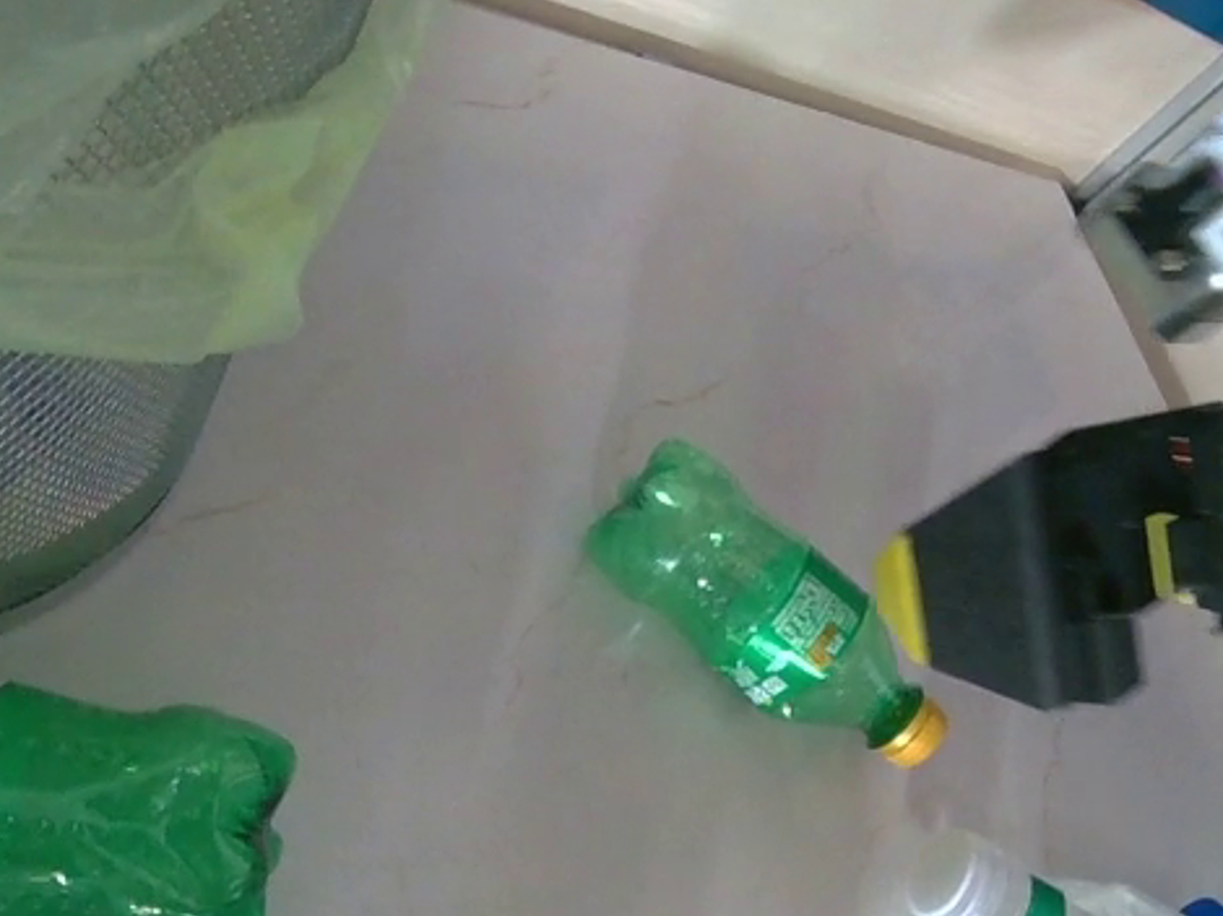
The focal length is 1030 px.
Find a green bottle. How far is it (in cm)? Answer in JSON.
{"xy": [685, 547], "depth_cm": 37.4}
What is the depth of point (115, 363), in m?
0.20
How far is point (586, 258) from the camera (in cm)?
47.8
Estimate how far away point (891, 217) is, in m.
0.64
